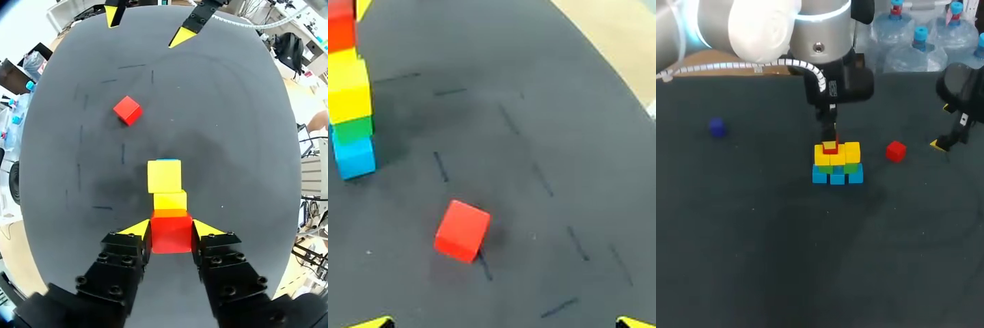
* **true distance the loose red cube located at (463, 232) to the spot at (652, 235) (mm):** 194
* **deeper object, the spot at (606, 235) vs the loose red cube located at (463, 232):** spot at (606, 235)
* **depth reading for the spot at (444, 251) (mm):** 211
